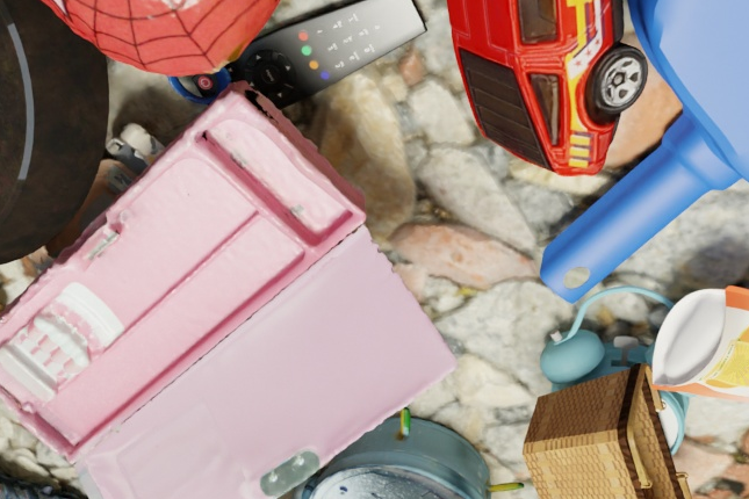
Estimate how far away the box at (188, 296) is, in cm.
60.6
